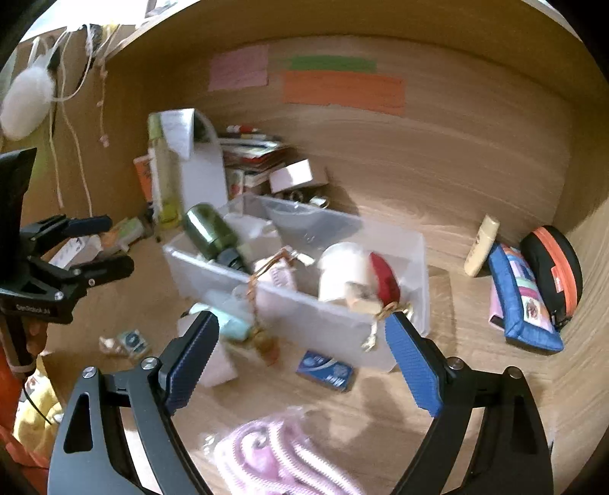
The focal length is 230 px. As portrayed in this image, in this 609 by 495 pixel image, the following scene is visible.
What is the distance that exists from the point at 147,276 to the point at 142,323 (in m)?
0.091

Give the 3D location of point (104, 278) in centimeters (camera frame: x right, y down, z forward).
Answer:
(-13.7, 1.8, 12.1)

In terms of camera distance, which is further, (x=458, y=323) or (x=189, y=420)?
(x=458, y=323)

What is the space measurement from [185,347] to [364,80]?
38.8cm

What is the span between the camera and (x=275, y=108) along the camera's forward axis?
36.3 centimetres

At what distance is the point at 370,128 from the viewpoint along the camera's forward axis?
1.047 ft

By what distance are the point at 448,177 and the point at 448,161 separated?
0.084 feet

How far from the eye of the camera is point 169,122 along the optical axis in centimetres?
28.2

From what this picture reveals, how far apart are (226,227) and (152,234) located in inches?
10.16

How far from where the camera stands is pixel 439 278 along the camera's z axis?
30.9 cm

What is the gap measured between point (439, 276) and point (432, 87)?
11.36 inches

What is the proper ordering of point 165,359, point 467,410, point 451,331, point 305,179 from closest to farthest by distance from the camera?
point 467,410 → point 165,359 → point 451,331 → point 305,179

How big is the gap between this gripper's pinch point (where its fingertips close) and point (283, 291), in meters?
0.054

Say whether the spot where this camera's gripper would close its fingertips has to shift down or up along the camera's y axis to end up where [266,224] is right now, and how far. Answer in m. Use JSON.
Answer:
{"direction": "up", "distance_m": 0.069}

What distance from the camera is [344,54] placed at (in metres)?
0.265

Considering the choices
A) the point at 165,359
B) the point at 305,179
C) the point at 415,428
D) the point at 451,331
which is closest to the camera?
the point at 165,359

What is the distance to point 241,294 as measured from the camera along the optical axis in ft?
0.665

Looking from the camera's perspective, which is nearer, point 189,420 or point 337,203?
point 189,420

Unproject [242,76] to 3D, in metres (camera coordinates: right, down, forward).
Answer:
(-0.111, -0.336, 0.347)

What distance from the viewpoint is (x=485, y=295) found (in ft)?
0.903

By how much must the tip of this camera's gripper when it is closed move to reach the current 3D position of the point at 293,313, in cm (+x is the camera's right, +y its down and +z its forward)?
(-0.7, 1.3, 5.8)

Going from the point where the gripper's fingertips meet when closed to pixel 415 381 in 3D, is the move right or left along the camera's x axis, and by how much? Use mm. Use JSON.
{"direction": "right", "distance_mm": 43}

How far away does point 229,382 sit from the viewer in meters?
0.182

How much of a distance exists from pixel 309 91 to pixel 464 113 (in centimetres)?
25.1

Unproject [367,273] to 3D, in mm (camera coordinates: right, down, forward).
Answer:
(66, 21, 223)

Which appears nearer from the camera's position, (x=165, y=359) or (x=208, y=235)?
(x=165, y=359)

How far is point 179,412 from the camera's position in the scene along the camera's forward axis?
0.487 feet
